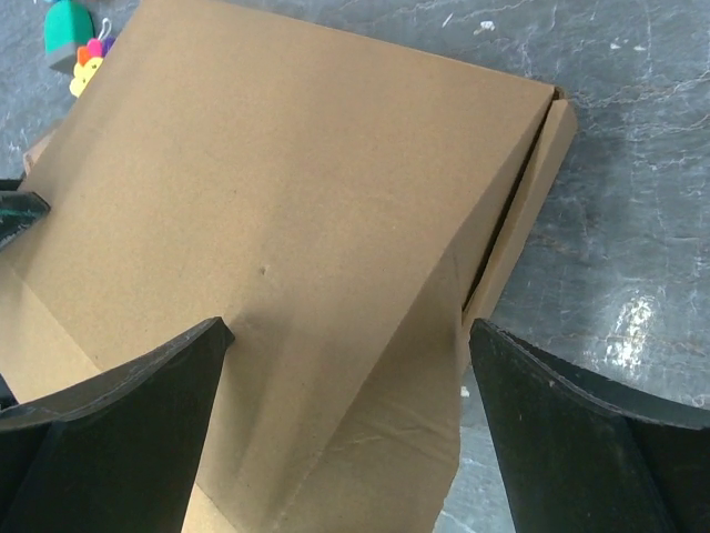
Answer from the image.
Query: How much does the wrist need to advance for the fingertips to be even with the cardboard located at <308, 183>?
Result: about 2.0 in
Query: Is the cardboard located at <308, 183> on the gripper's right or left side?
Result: left
